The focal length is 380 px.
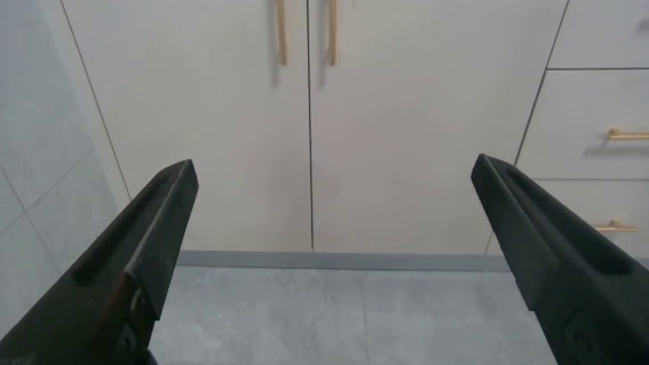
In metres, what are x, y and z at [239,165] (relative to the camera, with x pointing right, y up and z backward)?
(-0.174, 0.035, -0.760)

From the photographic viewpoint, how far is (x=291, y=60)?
64.0 centimetres

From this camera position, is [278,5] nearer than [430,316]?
Yes

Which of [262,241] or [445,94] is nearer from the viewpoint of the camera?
[445,94]

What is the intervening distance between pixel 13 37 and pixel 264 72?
1.266 feet

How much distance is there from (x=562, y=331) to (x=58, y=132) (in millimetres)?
768

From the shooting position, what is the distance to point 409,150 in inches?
29.00

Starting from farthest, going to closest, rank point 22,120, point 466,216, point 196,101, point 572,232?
point 466,216 → point 196,101 → point 22,120 → point 572,232

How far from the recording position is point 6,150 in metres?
0.53

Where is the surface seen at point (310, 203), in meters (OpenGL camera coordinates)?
(-0.030, -0.046, -0.815)

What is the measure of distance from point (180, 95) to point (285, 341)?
1.877 ft

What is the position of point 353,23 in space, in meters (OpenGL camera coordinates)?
(0.047, 0.258, -0.606)

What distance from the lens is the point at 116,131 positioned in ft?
2.34

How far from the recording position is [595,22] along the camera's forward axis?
0.61m

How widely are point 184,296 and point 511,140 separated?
32.28 inches

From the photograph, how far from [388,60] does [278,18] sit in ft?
0.64

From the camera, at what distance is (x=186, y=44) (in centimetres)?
62.3

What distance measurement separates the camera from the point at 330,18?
585 millimetres

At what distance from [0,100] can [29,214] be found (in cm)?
18.0

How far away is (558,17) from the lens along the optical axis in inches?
23.69

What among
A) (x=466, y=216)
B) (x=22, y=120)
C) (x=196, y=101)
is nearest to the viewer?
(x=22, y=120)

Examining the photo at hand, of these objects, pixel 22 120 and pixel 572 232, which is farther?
pixel 22 120

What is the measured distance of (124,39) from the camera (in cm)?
61.9
